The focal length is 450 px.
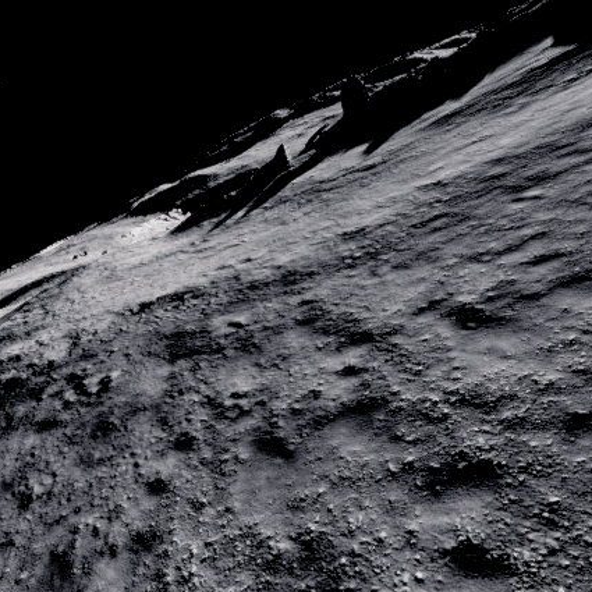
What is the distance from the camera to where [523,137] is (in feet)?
52.5

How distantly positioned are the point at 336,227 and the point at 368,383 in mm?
11076

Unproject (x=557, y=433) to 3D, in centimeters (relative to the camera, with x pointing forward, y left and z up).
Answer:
(497, -301, -159)

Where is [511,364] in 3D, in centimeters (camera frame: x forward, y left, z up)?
(626, -310, -98)

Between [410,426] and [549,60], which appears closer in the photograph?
[410,426]

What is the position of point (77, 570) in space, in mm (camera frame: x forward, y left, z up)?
(7231, 3557, -4480)

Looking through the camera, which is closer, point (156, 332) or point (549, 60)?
point (156, 332)

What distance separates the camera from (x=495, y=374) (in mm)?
6259

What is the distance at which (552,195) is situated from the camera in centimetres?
1032

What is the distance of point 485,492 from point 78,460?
918 centimetres

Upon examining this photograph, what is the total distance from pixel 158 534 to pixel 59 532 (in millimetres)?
2673

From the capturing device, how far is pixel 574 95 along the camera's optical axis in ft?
57.9

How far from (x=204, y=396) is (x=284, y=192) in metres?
25.4

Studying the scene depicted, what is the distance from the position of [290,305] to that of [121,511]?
639cm

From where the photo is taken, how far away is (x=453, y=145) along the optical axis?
2081 centimetres

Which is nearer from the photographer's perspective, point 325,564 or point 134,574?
point 325,564

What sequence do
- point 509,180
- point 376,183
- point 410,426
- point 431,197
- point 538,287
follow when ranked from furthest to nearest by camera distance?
point 376,183 > point 431,197 > point 509,180 > point 538,287 > point 410,426

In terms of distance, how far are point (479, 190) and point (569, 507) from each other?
10.9 m

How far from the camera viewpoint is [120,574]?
667 centimetres

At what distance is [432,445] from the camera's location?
5759 mm

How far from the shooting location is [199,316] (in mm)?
15185

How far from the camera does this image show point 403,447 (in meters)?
5.98

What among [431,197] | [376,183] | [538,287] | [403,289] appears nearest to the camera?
[538,287]
